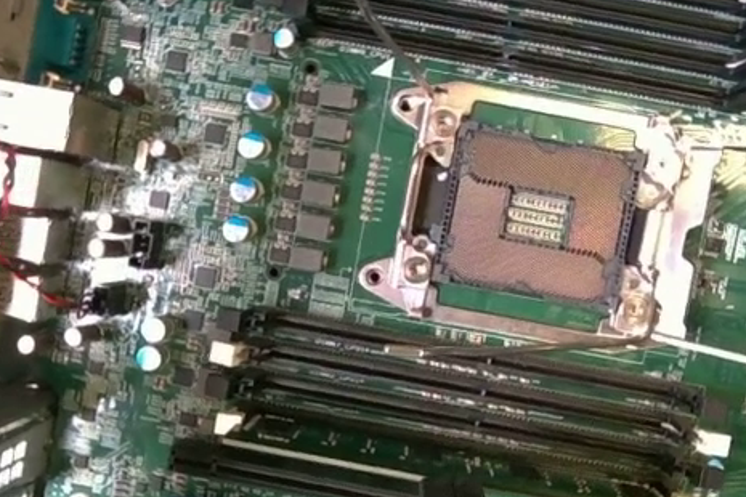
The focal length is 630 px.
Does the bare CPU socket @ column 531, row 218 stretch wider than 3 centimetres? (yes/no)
yes

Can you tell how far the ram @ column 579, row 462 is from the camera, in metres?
about 0.203 metres

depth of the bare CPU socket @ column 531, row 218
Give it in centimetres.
about 20.2 centimetres

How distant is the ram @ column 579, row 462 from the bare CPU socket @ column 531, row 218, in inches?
about 3.2 inches

